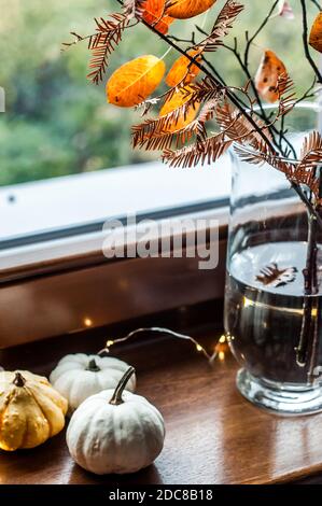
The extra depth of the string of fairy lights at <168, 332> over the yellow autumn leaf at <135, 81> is 0.257 metres.
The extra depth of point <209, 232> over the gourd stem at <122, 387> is 0.214 metres.
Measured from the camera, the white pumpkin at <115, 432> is 0.959 metres away.
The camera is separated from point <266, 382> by 1.070 metres.
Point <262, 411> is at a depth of 1.073 metres.
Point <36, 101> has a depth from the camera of 1.201 metres.
